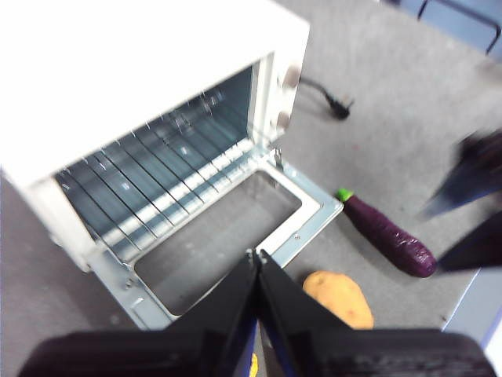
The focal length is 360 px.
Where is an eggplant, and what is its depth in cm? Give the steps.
Location: (405, 251)
Edges: (337, 193), (431, 273)
Size in pixels = sqrt((431 - 337)^2 + (273 - 193)^2) = 123 px
Real size: about 16.5 cm
Depth = focal length * real size / size in pixels = 360 * 16.5 / 123 = 48.3 cm
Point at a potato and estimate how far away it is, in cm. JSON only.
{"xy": [335, 290], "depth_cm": 40.9}
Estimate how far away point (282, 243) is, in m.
0.453
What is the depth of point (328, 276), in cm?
42.3
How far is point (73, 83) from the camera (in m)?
0.353
